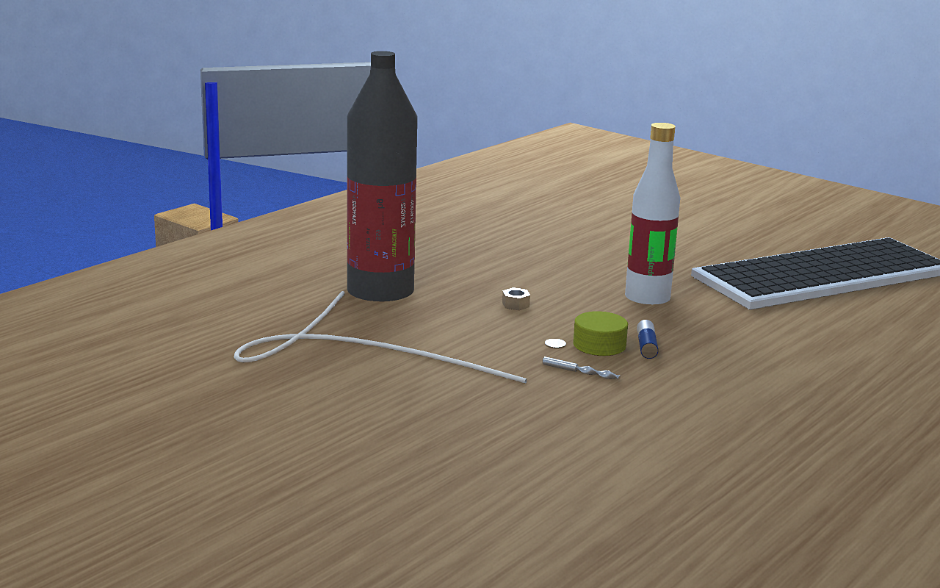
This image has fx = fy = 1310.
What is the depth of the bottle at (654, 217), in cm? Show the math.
True span ≈ 23.6 cm
Edge pixels: (646, 304), (664, 123)
Span in the image = √((664 - 646)² + (304 - 123)²) = 182 px
Depth = focal length · true span / span in the image = 1310 · 23.6 / 182 = 169.9 cm
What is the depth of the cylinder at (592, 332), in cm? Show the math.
True span ≈ 6.2 cm
Edge pixels: (573, 331), (626, 335)
Span in the image = √((626 - 573)² + (335 - 331)²) = 53 px
Depth = focal length · true span / span in the image = 1310 · 6.2 / 53 = 153.2 cm
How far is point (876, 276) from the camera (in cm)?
179.4
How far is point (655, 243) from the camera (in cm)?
167.8
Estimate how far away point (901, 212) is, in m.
2.12
